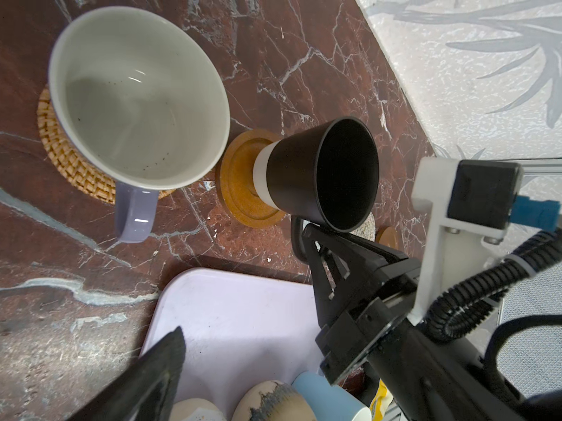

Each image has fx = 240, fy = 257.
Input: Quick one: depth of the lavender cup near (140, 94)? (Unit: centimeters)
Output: It's 19.7 cm away.
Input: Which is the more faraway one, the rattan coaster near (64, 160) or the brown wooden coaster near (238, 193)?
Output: The farther one is the brown wooden coaster.
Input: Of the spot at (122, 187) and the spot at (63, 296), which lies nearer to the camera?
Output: The spot at (122, 187) sits closer.
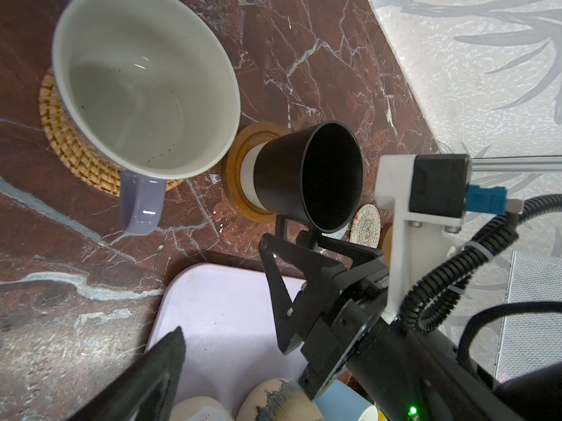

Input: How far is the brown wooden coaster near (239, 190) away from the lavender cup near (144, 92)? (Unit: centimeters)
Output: Approximately 11.2 cm.
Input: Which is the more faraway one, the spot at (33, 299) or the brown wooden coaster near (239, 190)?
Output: The brown wooden coaster near (239, 190) is more distant.
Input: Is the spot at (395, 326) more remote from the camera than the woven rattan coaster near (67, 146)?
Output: no
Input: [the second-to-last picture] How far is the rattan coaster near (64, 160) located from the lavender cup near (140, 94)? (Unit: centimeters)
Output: I get 7.1 cm.
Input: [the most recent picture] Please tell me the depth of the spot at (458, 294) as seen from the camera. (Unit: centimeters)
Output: Close to 12.2 cm.
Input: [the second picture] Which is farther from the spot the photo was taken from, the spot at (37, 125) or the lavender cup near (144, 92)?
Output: The lavender cup near (144, 92) is farther.
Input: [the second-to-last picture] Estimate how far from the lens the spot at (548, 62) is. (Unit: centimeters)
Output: 40.7 cm.
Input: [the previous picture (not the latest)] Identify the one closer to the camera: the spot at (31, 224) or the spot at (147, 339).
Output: Should be the spot at (31, 224).
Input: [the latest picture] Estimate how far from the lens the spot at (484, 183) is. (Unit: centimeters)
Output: Roughly 73.6 cm.
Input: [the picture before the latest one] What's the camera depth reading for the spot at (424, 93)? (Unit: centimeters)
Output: It's roughly 57.2 cm from the lens.
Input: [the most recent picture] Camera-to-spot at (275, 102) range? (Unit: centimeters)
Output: About 28.8 cm from the camera.
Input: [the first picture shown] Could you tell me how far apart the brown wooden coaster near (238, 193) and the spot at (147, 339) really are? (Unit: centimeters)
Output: That's roughly 15.3 cm.
